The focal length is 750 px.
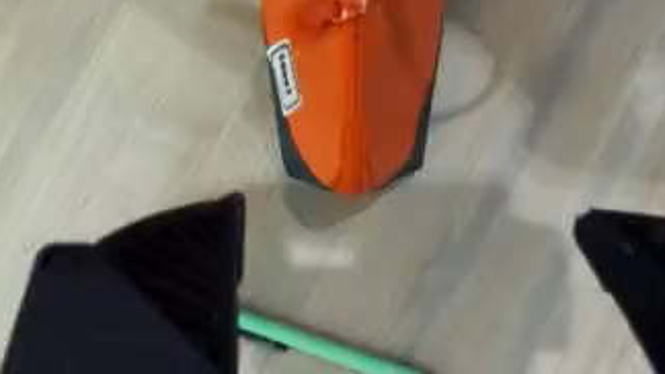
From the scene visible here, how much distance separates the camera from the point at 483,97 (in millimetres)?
439

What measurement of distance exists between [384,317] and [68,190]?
0.644 feet

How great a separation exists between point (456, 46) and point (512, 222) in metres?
0.105

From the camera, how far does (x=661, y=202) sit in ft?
1.425

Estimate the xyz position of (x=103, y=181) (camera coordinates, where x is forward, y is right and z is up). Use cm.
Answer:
(42.7, -13.4, 0.3)

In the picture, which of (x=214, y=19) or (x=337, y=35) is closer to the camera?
(x=337, y=35)

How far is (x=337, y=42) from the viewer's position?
0.348 meters

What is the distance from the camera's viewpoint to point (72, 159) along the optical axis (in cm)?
42.8

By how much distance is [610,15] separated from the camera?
1.462ft

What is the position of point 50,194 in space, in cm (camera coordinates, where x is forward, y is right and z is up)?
(42.6, -16.6, -0.4)

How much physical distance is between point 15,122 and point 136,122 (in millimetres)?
74

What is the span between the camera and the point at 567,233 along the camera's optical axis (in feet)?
1.416

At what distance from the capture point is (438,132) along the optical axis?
43.6cm

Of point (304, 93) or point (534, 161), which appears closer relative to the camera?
point (304, 93)

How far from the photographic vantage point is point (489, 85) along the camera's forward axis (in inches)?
17.31

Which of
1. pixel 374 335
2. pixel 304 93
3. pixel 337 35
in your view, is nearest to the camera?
pixel 337 35

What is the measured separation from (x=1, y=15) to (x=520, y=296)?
347 mm

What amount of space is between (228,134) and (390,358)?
155 millimetres

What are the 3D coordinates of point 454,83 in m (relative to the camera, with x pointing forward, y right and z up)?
(0.440, 0.069, 0.060)

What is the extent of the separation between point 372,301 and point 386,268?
0.020 m

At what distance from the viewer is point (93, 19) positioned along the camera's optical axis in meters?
0.438

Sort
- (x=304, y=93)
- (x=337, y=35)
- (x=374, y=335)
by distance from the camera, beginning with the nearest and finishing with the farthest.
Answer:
(x=337, y=35)
(x=304, y=93)
(x=374, y=335)

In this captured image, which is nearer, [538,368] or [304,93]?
[304,93]
